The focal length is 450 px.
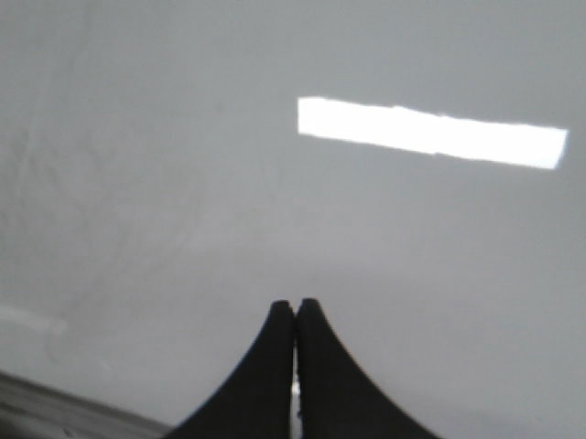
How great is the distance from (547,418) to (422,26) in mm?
181

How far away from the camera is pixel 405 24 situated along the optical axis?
0.743 ft

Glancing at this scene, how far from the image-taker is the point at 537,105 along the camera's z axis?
205mm

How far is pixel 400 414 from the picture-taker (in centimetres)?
6.6

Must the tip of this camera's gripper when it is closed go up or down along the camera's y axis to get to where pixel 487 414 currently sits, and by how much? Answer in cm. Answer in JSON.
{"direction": "down", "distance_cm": 4.6}

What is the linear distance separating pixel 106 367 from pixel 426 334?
5.41 inches

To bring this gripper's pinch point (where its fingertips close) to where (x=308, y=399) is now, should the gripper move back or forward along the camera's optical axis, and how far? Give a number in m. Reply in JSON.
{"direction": "back", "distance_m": 0.046}

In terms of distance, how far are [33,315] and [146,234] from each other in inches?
2.47

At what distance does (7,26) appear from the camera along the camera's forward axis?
257 mm

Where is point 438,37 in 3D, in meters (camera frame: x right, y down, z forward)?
(0.069, -0.084, 0.222)

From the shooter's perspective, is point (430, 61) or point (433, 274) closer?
point (433, 274)

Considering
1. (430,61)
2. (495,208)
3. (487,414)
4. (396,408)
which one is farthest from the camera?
(430,61)

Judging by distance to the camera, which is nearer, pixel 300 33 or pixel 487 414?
pixel 487 414

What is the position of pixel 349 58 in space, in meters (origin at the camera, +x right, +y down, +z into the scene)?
(0.026, -0.076, 0.226)

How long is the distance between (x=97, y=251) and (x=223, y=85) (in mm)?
103

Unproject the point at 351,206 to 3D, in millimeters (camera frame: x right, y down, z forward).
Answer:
(25, -2, 203)

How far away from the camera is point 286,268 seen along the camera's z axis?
7.83 inches

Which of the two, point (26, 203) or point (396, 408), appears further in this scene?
point (26, 203)

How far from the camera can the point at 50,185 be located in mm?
226

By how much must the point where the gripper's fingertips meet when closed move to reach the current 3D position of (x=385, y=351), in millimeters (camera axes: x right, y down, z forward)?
(35, 26, 66)

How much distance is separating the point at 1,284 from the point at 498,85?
252mm

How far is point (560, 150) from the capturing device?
19.7 centimetres

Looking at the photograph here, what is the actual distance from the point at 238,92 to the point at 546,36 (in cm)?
15.0

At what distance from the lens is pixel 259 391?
7.4 centimetres

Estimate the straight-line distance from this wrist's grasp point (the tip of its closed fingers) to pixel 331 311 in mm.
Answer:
76

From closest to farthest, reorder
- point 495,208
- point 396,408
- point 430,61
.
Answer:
point 396,408 < point 495,208 < point 430,61

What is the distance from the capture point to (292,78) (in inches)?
8.91
